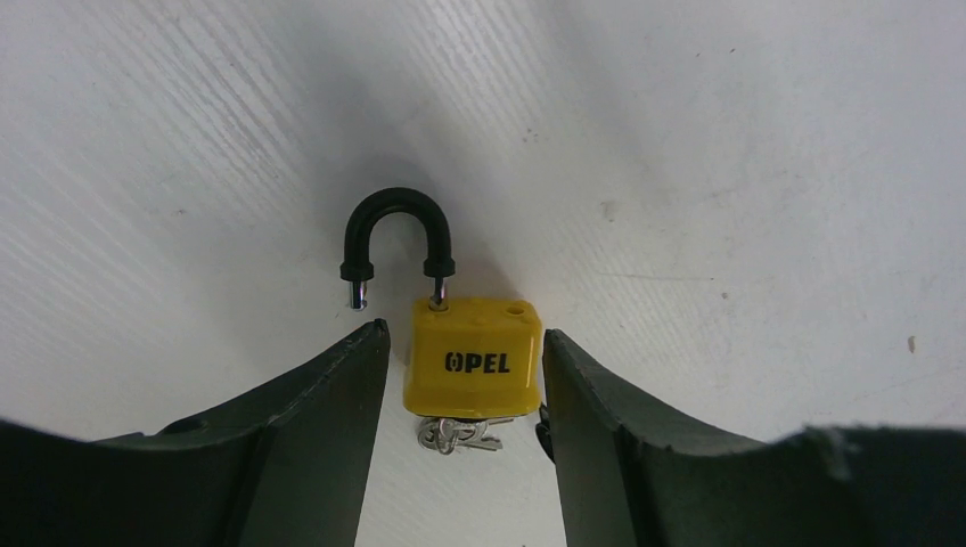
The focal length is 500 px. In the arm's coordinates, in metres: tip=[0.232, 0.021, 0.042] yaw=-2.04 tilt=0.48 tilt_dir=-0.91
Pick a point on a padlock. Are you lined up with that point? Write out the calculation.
Padlock: pixel (471, 373)
Where the gripper would land: (455, 311)
Offset right in the picture ≈ 0.004 m
Offset up in the picture ≈ -0.019 m
Picture right, in the arm's axes = (cos(yaw), sin(yaw)) = (cos(-2.04), sin(-2.04)) = (-0.452, -0.892)
Picture up, in the arm's axes = (-sin(yaw), cos(yaw)) = (0.892, -0.452)
Move = offset right × picture right + offset up × picture up = 0.004 × (-0.452, -0.892) + (-0.019) × (0.892, -0.452) = (-0.019, 0.005) m
Target = tip + move = (0.232, 0.021) + (-0.019, 0.005) = (0.213, 0.026) m
Distance to move = √((-0.019)² + 0.005²) = 0.01965 m
Lined up (within 0.02 m)? 0.01965 < 0.02, so yes
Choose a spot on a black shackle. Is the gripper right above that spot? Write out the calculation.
Black shackle: pixel (393, 199)
Where the gripper would land: (455, 311)
Offset right in the picture ≈ -0.017 m
Offset up in the picture ≈ 0.036 m
Picture right, in the arm's axes = (cos(yaw), sin(yaw)) = (cos(-2.04), sin(-2.04)) = (-0.452, -0.892)
Picture up, in the arm's axes = (-sin(yaw), cos(yaw)) = (0.892, -0.452)
Move = offset right × picture right + offset up × picture up = -0.017 × (-0.452, -0.892) + 0.036 × (0.892, -0.452) = (0.040, -0.001) m
Target = tip + move = (0.232, 0.021) + (0.040, -0.001) = (0.272, 0.020) m
Distance to move = √(0.040² + (-0.001)²) = 0.040 m
Lined up (within 0.02 m)? 0.040 ≥ 0.02, so no
